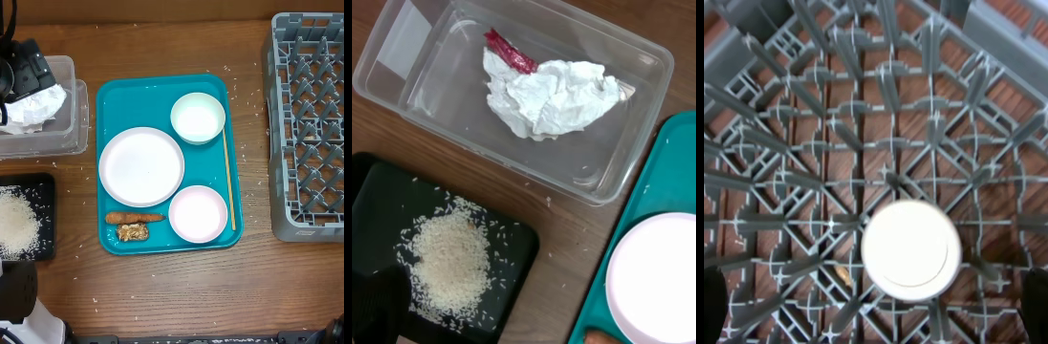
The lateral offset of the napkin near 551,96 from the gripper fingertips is 1 centimeter left.
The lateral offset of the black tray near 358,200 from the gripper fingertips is 28 centimeters left.
